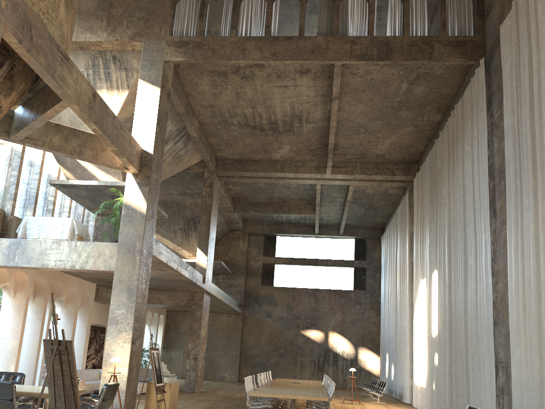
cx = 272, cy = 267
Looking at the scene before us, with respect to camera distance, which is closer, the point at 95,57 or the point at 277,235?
the point at 95,57

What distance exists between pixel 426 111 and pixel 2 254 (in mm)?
12837

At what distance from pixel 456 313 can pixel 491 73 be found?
19.1 ft

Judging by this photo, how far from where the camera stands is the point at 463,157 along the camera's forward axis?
1215 centimetres

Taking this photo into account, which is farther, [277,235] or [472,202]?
[277,235]

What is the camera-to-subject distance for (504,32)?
9.74 meters

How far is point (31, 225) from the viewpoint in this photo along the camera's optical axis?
494 inches

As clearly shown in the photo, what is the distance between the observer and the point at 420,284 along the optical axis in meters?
16.2

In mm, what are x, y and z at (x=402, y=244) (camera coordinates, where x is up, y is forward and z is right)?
(994, 20164, 5610)

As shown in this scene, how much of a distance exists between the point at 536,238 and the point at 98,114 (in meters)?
8.40

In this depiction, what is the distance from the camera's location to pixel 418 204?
57.1 ft

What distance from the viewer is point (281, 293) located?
27.5 metres

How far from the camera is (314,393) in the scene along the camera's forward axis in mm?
10243

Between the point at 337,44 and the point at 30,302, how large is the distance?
11.8 metres

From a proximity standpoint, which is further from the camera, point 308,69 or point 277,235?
point 277,235

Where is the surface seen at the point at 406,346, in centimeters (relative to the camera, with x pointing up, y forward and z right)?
(-312, 1844, 530)

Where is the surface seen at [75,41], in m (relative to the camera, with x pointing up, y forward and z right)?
(5.98, 12.38, -5.21)

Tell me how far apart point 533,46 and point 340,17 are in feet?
18.2

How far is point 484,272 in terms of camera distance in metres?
10.2

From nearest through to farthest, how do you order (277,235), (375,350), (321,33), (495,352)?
(495,352)
(321,33)
(375,350)
(277,235)

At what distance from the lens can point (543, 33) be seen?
803 centimetres

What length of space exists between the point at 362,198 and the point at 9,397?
61.3 feet

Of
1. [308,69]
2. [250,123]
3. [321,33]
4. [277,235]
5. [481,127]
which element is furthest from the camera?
[277,235]
